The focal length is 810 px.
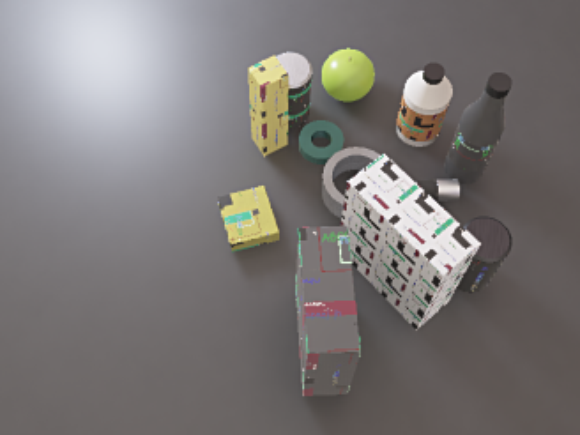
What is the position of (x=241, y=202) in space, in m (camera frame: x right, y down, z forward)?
(-0.073, -0.023, 1.210)

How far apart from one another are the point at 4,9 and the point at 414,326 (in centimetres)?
89.8

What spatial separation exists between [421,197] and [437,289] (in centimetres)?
11.4

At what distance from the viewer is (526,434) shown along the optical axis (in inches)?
43.51

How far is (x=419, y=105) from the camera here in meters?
1.190

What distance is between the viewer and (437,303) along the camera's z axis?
43.72 inches

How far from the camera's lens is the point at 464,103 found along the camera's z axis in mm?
1323

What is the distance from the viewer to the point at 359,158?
4.051ft

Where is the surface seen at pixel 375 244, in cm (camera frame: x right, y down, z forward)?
(11.2, 3.6, 107.9)

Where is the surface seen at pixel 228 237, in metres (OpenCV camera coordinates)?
(-0.090, 0.030, 1.192)

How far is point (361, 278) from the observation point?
46.97 inches

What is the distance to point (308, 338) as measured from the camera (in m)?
0.938

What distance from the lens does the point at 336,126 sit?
1280mm

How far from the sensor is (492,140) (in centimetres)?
114.5

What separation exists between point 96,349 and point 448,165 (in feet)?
1.941

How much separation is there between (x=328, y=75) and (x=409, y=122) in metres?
0.149
